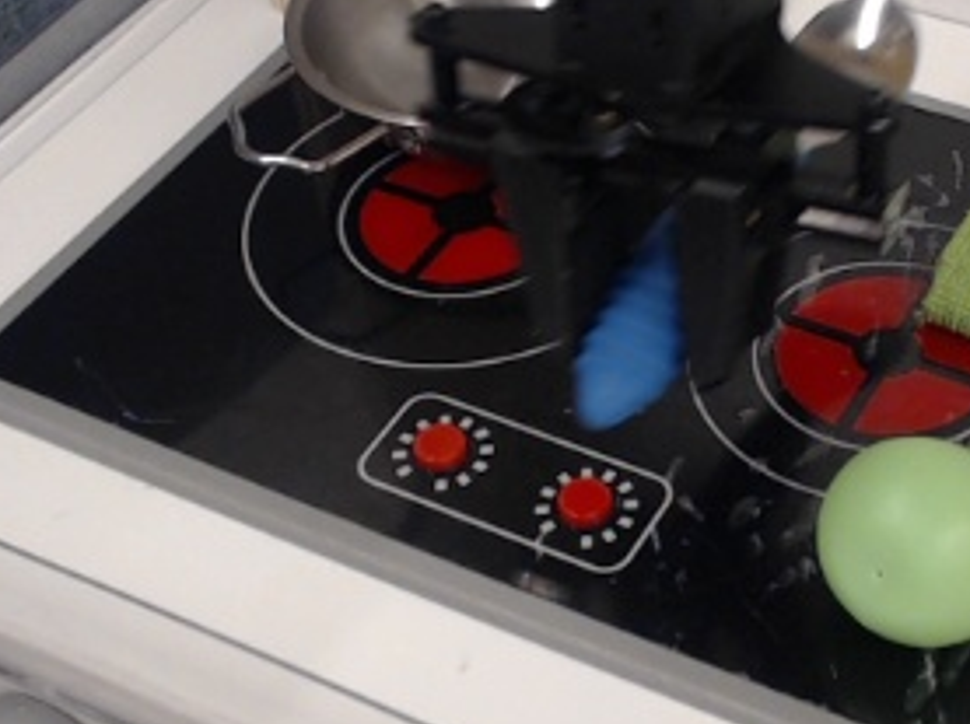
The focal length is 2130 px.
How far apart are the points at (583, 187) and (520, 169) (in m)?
0.016
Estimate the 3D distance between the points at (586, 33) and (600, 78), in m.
0.009
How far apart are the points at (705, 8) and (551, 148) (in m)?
0.045
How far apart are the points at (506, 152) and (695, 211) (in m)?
0.041
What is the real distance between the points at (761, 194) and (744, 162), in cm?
0.7
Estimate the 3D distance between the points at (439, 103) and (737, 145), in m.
0.067
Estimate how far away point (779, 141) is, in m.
0.402
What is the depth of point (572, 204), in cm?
42.1
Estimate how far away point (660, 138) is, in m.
0.417
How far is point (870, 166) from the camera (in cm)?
39.3
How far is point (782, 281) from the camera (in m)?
0.432
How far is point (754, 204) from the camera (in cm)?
39.8
